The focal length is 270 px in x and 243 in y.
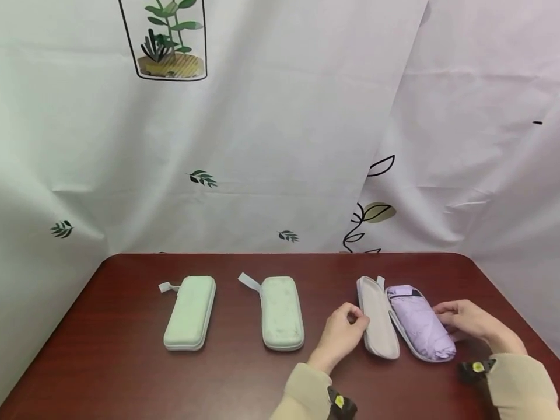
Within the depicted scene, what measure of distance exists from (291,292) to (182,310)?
0.229 m

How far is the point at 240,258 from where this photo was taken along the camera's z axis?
0.753 meters

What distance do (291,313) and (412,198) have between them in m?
0.410

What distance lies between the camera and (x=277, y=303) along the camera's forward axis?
562mm

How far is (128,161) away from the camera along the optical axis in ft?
1.692

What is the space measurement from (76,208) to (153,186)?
0.182 metres

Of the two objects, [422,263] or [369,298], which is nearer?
[369,298]

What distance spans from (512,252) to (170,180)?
772 mm

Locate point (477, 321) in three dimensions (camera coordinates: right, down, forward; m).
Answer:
(0.348, 0.218, 0.488)

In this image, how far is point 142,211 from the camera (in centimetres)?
61.4

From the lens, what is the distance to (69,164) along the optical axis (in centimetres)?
49.7

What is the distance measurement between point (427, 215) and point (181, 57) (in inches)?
25.69

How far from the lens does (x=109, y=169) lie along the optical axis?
520mm

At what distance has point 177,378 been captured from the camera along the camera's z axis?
1.540ft

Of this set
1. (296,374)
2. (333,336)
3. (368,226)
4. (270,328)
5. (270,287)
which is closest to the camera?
(296,374)

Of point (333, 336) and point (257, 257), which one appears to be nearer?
point (333, 336)

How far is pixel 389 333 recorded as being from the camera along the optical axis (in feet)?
1.799

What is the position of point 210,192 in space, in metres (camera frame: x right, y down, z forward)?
(-0.156, -0.044, 0.597)

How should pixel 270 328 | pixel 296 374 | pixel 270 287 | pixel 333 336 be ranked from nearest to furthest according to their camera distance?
pixel 296 374
pixel 333 336
pixel 270 328
pixel 270 287

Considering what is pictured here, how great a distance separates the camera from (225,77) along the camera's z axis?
43.3cm

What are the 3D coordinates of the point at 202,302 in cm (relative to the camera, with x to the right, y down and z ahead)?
(-16.2, 21.5, 55.1)

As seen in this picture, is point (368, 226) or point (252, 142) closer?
point (252, 142)

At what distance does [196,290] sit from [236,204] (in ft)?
0.747
